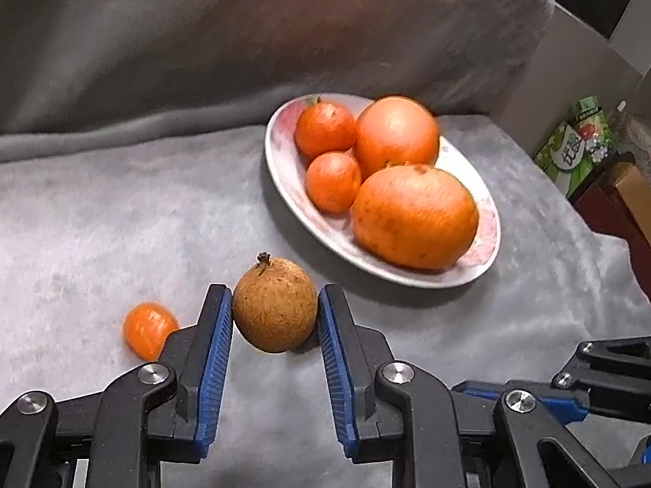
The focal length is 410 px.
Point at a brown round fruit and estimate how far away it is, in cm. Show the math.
Pixel: (274, 296)
Opposite edges: (240, 277), (310, 333)
Size in the image = sqrt((310 - 240)^2 + (333 - 277)^2) = 90 px
Physical size ≈ 2.6 cm
Depth = focal length * physical size / size in the image = 410 * 2.6 / 90 = 11.8 cm
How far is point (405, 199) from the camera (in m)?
0.197
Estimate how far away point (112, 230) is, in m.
0.204
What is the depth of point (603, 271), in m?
0.299
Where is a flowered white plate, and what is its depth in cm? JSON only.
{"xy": [307, 213], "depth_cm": 21.8}
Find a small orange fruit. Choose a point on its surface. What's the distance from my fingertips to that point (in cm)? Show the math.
Where the fingertips would meet: at (274, 297), depth ≈ 13.1 cm
Small orange fruit: at (333, 177), depth ≈ 23.9 cm
Ahead = object depth - fingertip depth = 23.9 - 13.1 = 10.8 cm
Right of the fingertips ≈ 3.5 cm
Down from the fingertips ≈ -4.3 cm
Straight-line distance = sqrt(ahead^2 + right^2 + down^2) = sqrt(10.8^2 + 3.5^2 + (-4.3)^2) = 12.1 cm
